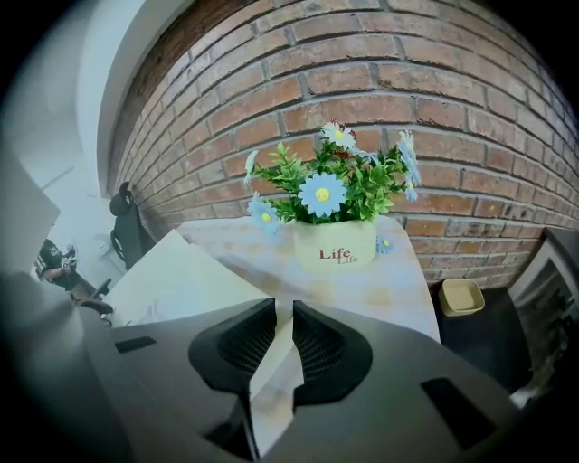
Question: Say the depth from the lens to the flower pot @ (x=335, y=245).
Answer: About 16.0 cm

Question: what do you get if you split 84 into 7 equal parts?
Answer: each part is 12.

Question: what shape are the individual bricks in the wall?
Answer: rectangular

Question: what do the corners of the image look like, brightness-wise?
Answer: dark, almost black

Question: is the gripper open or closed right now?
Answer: nearly closed, with a small gap

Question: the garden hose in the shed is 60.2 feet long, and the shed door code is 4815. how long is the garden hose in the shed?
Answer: 60.2 feet

